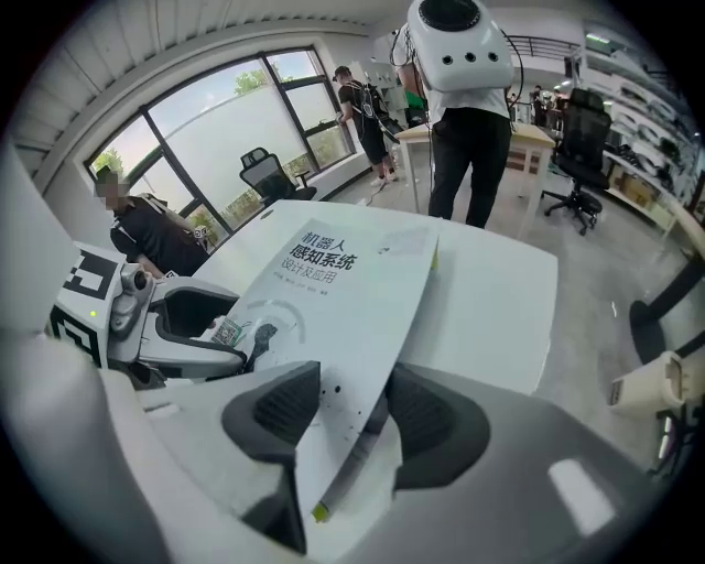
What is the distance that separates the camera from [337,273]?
171 mm

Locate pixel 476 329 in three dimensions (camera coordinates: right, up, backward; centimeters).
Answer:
(9.3, -3.7, -10.8)

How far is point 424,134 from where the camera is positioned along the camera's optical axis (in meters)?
0.799

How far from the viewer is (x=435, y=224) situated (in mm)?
207

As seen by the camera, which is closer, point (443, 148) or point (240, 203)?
point (443, 148)

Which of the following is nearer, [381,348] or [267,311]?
[381,348]

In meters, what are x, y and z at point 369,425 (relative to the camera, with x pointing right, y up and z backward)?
(0.010, -0.100, -0.094)

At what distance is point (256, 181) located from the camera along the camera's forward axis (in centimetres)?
155.5

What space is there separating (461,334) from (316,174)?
9.615ft

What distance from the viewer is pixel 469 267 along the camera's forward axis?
0.459 ft

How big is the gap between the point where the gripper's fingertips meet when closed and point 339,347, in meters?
0.021

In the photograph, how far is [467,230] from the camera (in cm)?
17.4

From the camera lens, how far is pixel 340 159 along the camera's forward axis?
2545 millimetres

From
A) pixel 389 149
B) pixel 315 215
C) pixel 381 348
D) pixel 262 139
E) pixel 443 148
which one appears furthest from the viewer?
pixel 389 149

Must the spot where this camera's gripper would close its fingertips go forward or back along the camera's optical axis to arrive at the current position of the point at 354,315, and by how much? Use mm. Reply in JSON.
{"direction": "forward", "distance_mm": 33}

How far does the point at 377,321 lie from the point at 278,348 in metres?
0.096

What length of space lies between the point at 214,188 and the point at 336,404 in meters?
2.607

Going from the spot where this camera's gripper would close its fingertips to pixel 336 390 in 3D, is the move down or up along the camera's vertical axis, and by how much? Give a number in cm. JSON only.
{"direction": "down", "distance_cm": 2.8}

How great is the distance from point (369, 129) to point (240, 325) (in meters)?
2.530

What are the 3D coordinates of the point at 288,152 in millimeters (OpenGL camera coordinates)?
(-976, 1905, -1974)

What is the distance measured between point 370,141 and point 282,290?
247.7cm

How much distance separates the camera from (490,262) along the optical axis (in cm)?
13.6

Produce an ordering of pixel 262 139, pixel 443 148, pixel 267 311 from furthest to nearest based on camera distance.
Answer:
pixel 262 139 > pixel 443 148 > pixel 267 311

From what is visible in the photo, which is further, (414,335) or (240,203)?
(240,203)

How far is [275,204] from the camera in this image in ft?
1.847

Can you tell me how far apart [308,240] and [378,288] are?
0.118 metres

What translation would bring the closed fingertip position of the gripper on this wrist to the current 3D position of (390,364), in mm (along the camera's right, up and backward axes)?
(33, -5, -3)
